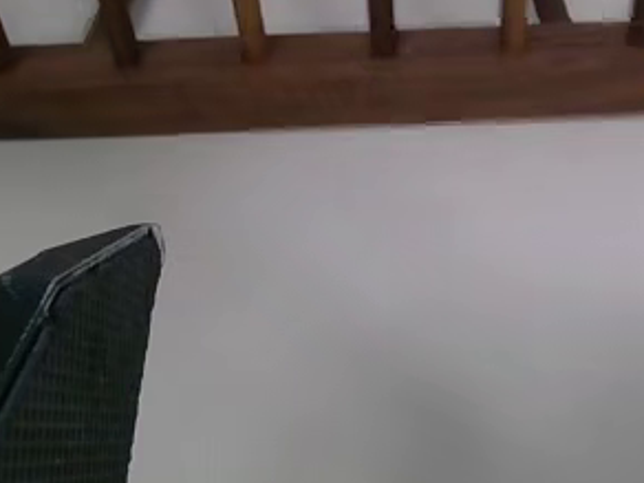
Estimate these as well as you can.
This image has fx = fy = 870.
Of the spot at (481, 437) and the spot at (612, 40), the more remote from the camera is the spot at (612, 40).
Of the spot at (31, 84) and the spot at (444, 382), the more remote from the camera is the spot at (31, 84).
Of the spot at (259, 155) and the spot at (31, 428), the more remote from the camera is the spot at (259, 155).
